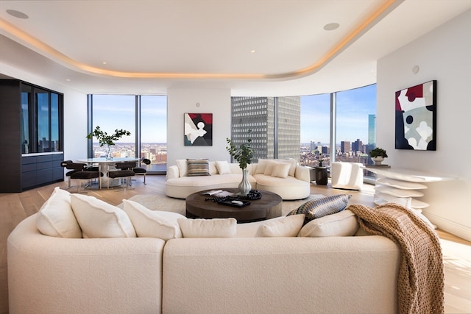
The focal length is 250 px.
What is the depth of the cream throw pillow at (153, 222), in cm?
149.2
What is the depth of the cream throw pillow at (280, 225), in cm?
152.0
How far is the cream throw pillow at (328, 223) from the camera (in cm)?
147.6
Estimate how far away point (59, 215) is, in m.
1.439
